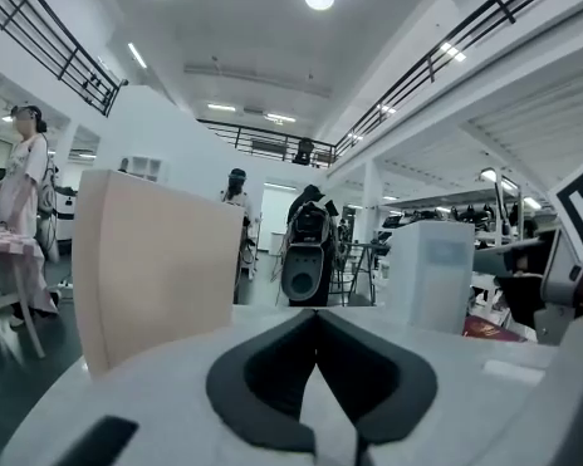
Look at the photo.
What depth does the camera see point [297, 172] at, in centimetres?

506.9 cm

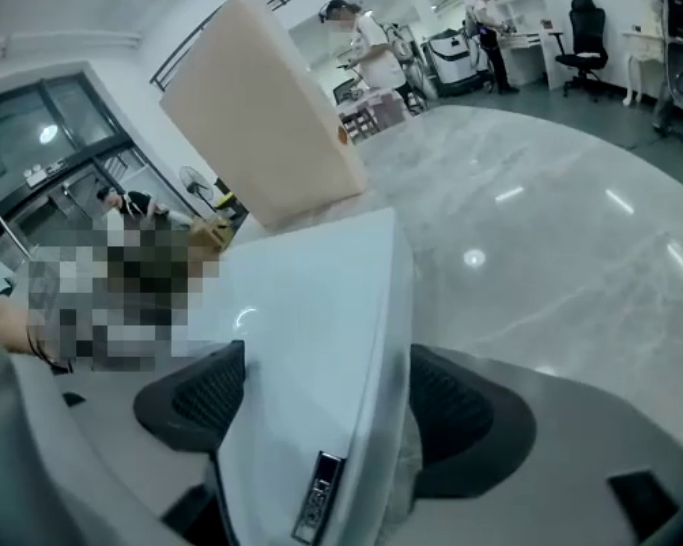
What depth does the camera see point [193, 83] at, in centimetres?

17.5 cm

